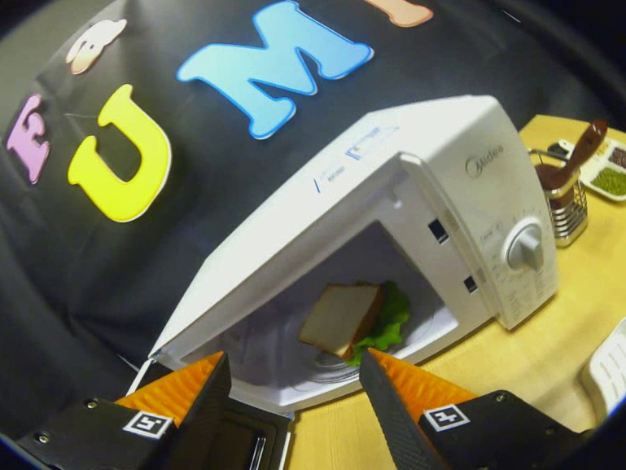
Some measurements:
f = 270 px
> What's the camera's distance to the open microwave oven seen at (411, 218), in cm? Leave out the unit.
17.5
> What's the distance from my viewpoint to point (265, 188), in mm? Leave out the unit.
509
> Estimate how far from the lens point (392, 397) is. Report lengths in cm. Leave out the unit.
8.9
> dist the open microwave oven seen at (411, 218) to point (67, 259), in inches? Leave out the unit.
33.2
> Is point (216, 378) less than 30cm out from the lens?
yes
